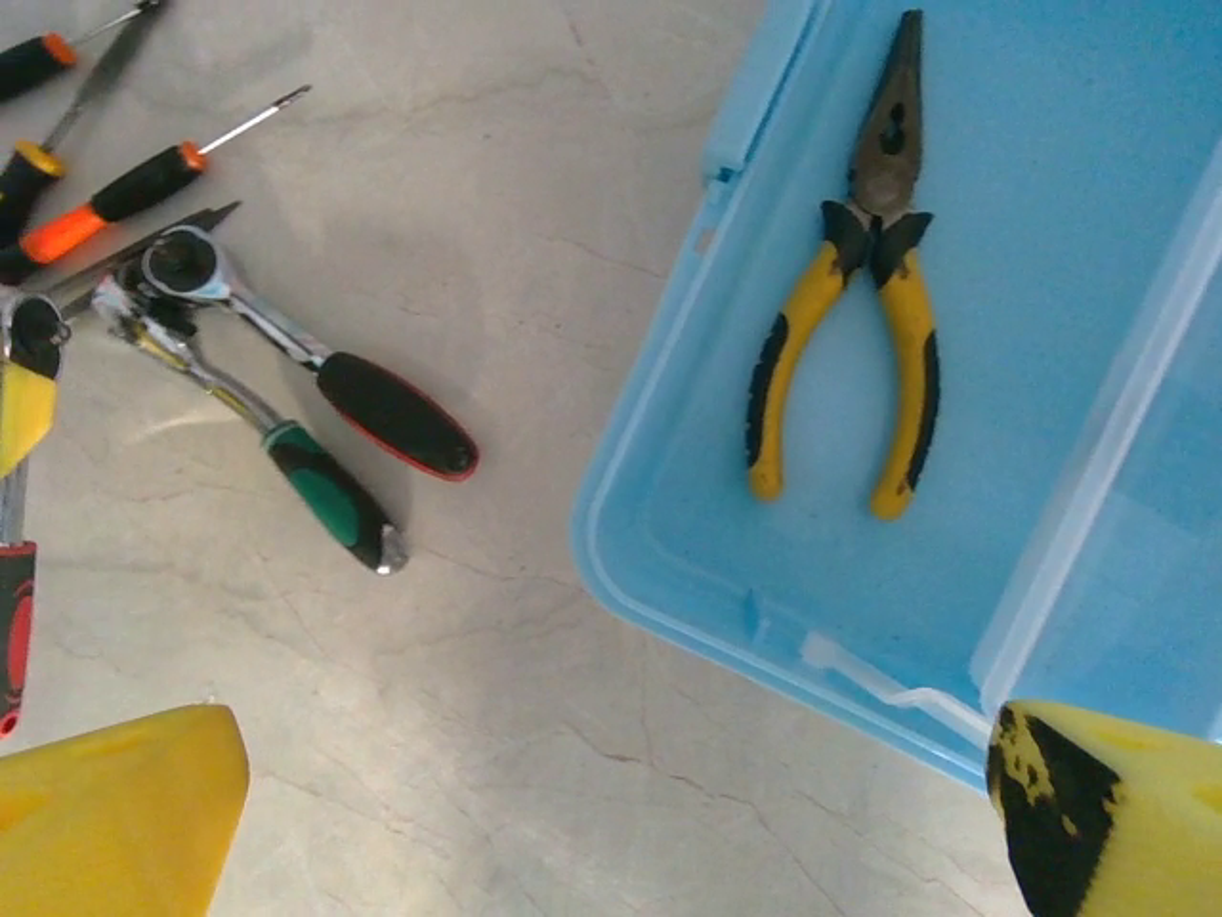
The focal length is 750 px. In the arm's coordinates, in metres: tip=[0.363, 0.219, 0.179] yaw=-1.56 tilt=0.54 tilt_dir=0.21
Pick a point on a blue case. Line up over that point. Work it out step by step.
Blue case: pixel (1051, 568)
Spot straight below the gripper: (657, 629)
Gap right in the picture ≈ 0.119 m
Gap up in the picture ≈ 0.010 m
Picture right, in the arm's axes = (cos(yaw), sin(yaw)) = (cos(-1.56), sin(-1.56)) = (0.011, -1.000)
Picture up, in the arm's axes = (-sin(yaw), cos(yaw)) = (1.000, 0.011)
Move = gap right × picture right + gap up × picture up = 0.119 × (0.011, -1.000) + 0.010 × (1.000, 0.011) = (0.011, -0.119) m
Target = tip + move = (0.363, 0.219) + (0.011, -0.119) = (0.374, 0.100) m
Length of the move = √(0.011² + (-0.119)²) = 0.120 m
Lined up to begin with (within 0.02 m)? 0.120 ≥ 0.02, so no
